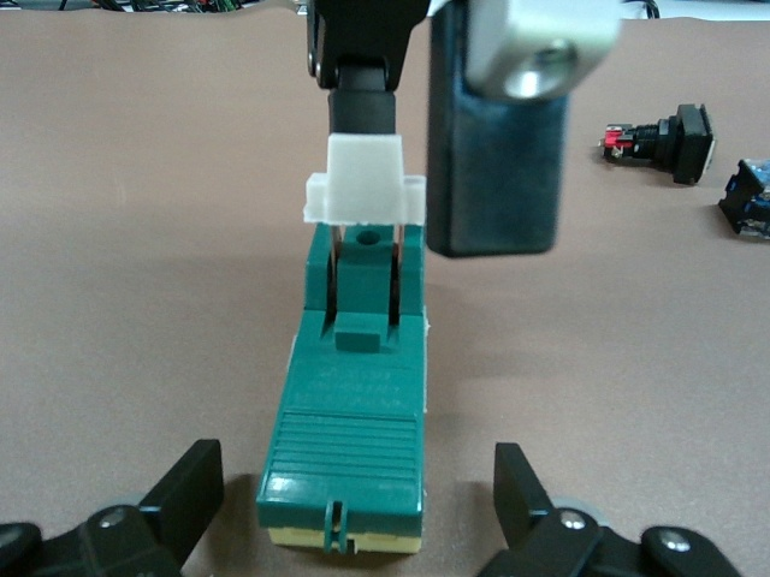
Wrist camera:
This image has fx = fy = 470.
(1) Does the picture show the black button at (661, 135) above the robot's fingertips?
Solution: Yes.
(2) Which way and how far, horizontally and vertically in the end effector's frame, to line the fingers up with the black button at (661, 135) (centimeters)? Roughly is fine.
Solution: Right 19 cm; up 15 cm.
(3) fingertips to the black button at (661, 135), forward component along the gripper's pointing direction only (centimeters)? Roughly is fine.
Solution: 15 cm.
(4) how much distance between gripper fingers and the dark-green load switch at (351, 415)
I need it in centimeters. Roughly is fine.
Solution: 4 cm.
